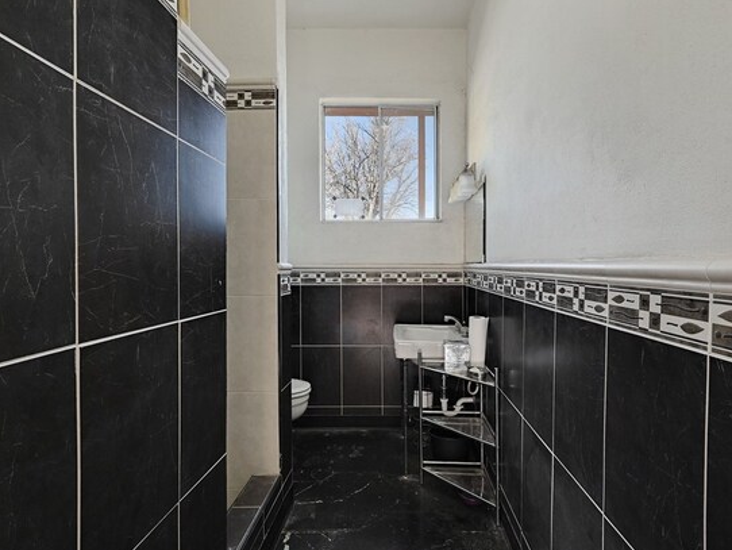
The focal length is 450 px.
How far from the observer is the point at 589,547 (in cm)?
110

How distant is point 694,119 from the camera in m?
0.74

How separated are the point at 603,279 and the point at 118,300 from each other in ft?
3.31

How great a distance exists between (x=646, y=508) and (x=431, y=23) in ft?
10.4

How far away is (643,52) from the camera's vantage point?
0.89 m

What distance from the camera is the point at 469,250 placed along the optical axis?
3.03m

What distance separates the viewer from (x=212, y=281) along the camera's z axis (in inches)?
48.3

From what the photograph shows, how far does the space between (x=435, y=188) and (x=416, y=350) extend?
4.44ft

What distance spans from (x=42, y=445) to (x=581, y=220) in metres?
1.24

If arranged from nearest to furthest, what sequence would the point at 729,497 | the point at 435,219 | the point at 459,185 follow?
the point at 729,497 < the point at 459,185 < the point at 435,219

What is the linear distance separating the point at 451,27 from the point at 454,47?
13 centimetres

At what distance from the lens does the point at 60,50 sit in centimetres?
67

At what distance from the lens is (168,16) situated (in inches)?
38.5

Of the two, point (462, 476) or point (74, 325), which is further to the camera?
point (462, 476)

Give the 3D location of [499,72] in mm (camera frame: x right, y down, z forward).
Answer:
(655, -995, 2178)

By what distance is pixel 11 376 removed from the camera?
60 cm

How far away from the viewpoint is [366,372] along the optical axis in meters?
3.29

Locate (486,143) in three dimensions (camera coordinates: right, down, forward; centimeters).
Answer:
(68, -73, 248)

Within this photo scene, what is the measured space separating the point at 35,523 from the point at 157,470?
1.03ft

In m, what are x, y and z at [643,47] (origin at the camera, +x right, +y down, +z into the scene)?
(0.57, -0.46, 0.89)

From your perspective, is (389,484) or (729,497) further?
(389,484)

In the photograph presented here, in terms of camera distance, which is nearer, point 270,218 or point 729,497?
point 729,497

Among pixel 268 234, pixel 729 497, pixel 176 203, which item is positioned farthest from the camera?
pixel 268 234
